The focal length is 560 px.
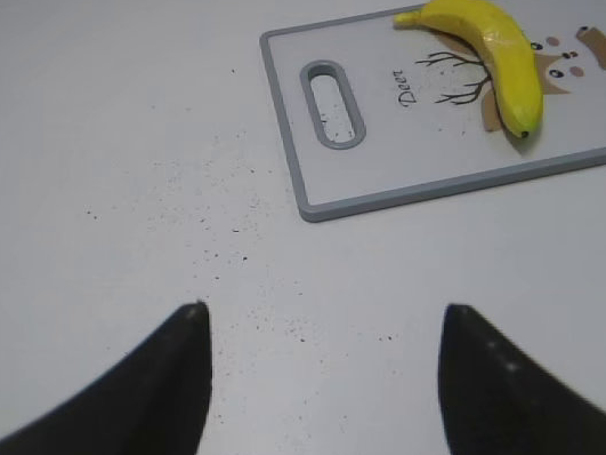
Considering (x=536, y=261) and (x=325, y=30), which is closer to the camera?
(x=536, y=261)

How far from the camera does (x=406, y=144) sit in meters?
0.427

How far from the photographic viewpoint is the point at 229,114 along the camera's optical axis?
1.532ft

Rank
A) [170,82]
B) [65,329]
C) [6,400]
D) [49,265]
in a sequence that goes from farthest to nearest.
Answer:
[170,82]
[49,265]
[65,329]
[6,400]

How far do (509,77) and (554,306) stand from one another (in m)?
0.178

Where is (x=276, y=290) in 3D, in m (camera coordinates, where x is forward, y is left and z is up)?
(0.370, 0.017, -0.041)

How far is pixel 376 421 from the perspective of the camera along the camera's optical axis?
0.320 m

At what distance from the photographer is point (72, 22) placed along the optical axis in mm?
559

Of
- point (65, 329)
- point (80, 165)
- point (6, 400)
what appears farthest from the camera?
point (80, 165)

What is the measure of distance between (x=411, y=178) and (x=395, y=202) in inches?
0.91

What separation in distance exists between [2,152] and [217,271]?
220mm

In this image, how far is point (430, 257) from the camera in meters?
0.376

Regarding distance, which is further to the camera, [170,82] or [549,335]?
[170,82]

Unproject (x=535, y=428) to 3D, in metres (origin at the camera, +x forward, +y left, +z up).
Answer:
(0.075, -0.030, -0.026)

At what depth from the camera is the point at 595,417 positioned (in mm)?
78

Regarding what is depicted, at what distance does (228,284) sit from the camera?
375 mm

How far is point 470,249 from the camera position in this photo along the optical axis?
14.88 inches

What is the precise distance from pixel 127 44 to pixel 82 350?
30.8cm

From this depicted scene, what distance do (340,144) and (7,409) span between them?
278mm

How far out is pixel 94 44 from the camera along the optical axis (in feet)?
1.756

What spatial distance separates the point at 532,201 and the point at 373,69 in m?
0.176

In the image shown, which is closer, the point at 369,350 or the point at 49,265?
the point at 369,350

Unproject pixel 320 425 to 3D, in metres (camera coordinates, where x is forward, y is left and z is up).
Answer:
(0.320, -0.010, -0.110)
